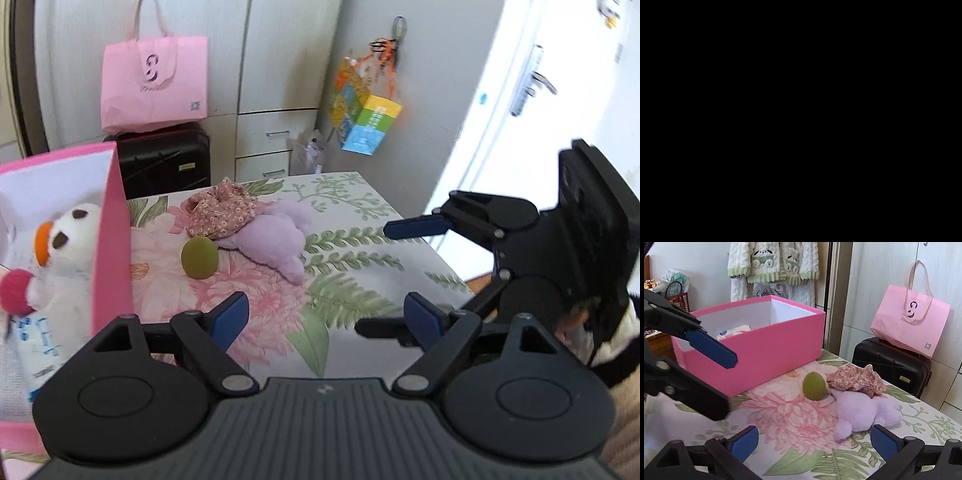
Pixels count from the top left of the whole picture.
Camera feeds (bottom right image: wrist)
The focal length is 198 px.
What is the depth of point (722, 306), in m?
0.409
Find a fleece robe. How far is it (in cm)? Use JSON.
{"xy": [774, 249], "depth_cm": 88.9}
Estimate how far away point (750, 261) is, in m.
0.861
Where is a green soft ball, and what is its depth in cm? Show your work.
Pixel: (815, 386)
Edge pixels: (810, 372), (817, 400)
Apparent size = sqrt((817 - 810)^2 + (400 - 372)^2) = 29 px
Actual size ≈ 4.9 cm
Distance from the camera = focal length * actual size / apparent size = 198 * 4.9 / 29 = 33.5 cm
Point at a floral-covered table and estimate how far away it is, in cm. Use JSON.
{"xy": [784, 421], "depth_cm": 29.1}
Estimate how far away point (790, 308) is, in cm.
46.0
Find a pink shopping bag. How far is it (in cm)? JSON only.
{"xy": [909, 323], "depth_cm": 75.4}
